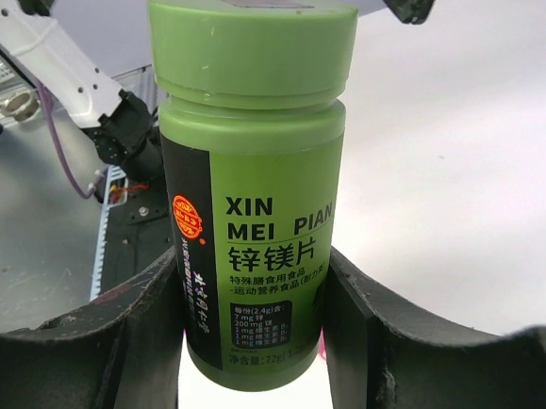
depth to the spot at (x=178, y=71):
7.6 cm
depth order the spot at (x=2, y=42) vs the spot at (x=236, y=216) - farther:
the spot at (x=2, y=42)
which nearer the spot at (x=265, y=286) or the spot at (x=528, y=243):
the spot at (x=265, y=286)
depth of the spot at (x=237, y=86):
7.3 cm
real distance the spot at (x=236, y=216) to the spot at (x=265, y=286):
2.3 cm
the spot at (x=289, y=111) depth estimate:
7.9 cm
